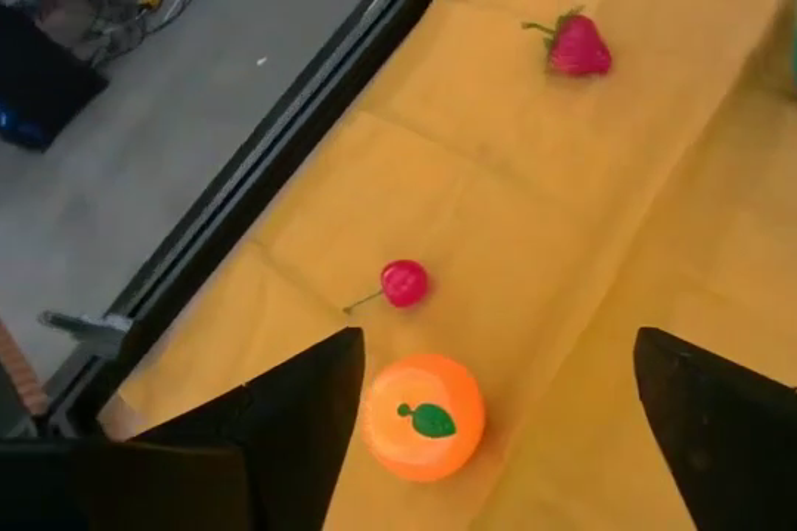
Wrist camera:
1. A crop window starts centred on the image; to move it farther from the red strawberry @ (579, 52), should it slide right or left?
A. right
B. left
B
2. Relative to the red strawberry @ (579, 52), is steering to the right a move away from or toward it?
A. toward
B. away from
A
